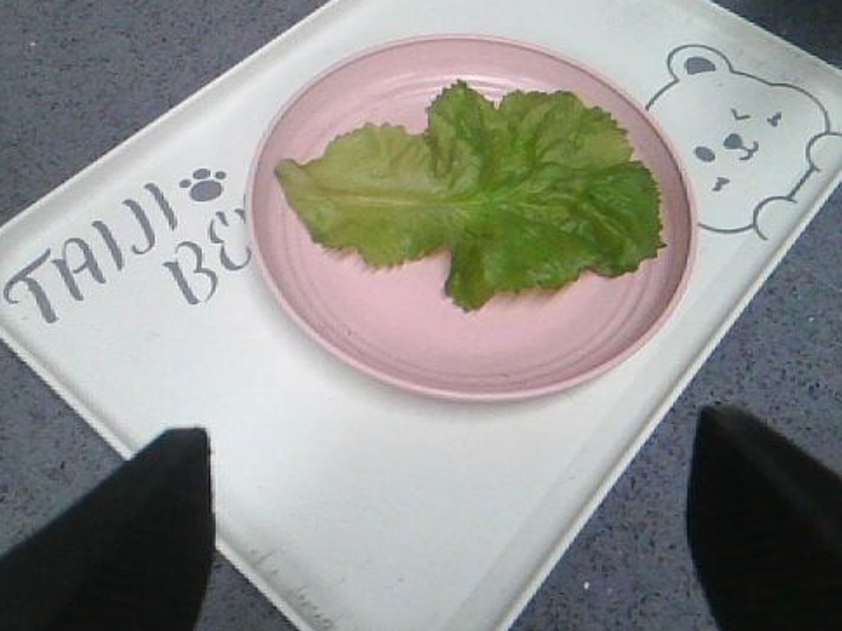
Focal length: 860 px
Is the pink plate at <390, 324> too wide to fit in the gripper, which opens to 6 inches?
yes
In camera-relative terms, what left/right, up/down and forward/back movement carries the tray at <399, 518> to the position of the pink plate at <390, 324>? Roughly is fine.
0 inches to the left / 3 inches up / 2 inches forward
